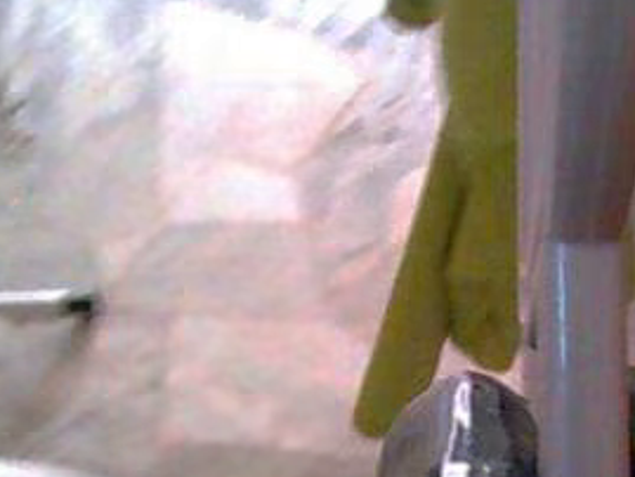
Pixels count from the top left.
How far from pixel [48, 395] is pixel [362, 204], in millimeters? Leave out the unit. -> 368
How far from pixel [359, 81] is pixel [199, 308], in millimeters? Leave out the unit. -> 336
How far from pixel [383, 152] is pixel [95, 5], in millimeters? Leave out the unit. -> 471
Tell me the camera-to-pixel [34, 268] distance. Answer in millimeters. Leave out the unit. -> 1085
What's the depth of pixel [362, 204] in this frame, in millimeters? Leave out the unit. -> 1040
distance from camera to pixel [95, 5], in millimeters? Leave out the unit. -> 1326
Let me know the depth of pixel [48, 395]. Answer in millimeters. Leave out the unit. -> 984
